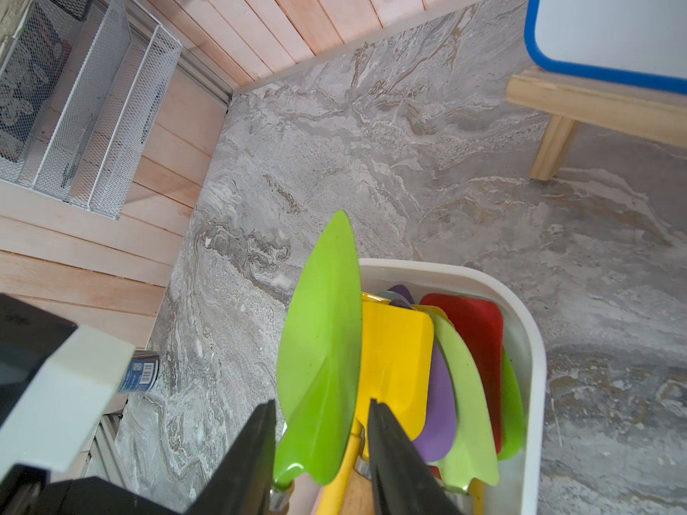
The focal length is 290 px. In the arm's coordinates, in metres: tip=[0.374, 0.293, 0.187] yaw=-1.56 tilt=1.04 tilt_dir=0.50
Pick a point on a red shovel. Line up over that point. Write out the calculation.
Red shovel: at (476, 317)
Where the gripper would land: (442, 403)
Gap right in the picture ≈ 0.024 m
Gap up in the picture ≈ 0.051 m
Picture right, in the arm's axes = (cos(yaw), sin(yaw)) = (cos(-1.56), sin(-1.56)) = (0.011, -1.000)
Picture up, in the arm's axes = (-sin(yaw), cos(yaw)) = (1.000, 0.011)
Move = gap right · picture right + gap up · picture up = 0.024 · (0.011, -1.000) + 0.051 · (1.000, 0.011) = (0.051, -0.023) m
Goal = tip + move = (0.374, 0.293) + (0.051, -0.023) = (0.425, 0.270) m
Distance to move = √(0.051² + (-0.023)²) = 0.056 m
Already lined up (within 0.02 m)? 0.056 ≥ 0.02, so no
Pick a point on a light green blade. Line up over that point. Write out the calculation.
Light green blade: at (470, 460)
Where the gripper would land: (442, 403)
Gap right in the picture ≈ 0.009 m
Gap up in the picture ≈ -0.028 m
Picture right, in the arm's axes = (cos(yaw), sin(yaw)) = (cos(-1.56), sin(-1.56)) = (0.011, -1.000)
Picture up, in the arm's axes = (-sin(yaw), cos(yaw)) = (1.000, 0.011)
Move = gap right · picture right + gap up · picture up = 0.009 · (0.011, -1.000) + (-0.028) · (1.000, 0.011) = (-0.028, -0.009) m
Goal = tip + move = (0.374, 0.293) + (-0.028, -0.009) = (0.346, 0.284) m
Distance to move = √((-0.028)² + (-0.009)²) = 0.029 m
Already lined up (within 0.02 m)? 0.029 ≥ 0.02, so no
